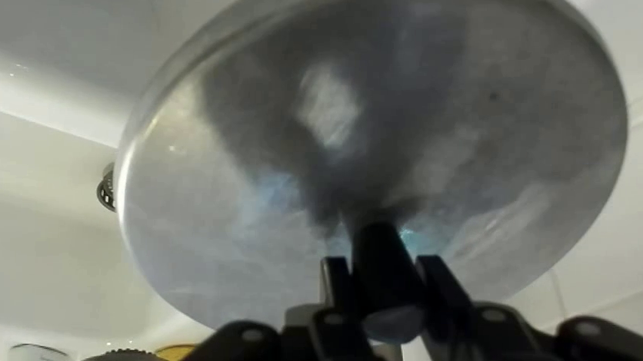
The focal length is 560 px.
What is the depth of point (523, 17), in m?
0.129
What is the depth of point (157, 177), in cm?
15.7
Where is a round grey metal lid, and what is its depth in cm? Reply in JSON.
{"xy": [520, 135], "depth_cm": 15.4}
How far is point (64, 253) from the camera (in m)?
0.769
